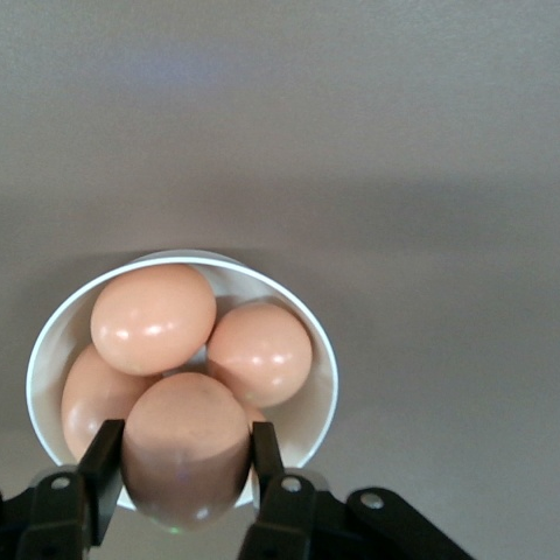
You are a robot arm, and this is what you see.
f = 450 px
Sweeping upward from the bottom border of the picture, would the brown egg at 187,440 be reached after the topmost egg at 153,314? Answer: no
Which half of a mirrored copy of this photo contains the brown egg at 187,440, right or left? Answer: right
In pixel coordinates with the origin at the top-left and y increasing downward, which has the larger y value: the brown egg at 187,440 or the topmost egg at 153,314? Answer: the brown egg
